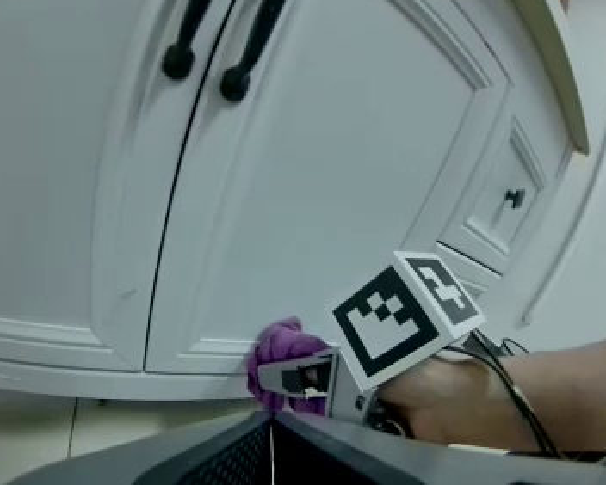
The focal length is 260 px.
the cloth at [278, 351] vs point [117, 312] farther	cloth at [278, 351]
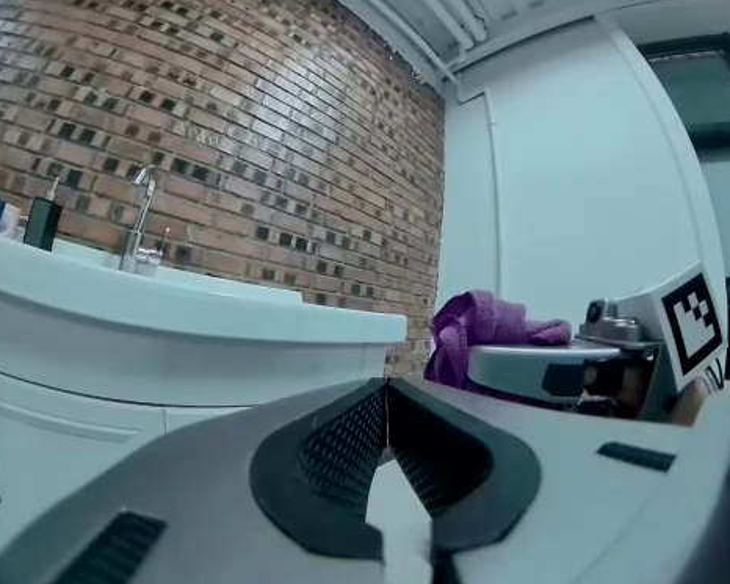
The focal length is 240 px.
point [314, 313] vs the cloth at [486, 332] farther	point [314, 313]
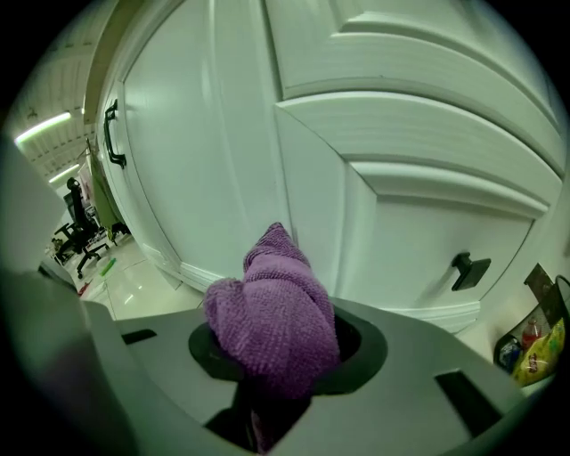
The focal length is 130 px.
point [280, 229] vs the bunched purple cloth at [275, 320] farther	point [280, 229]
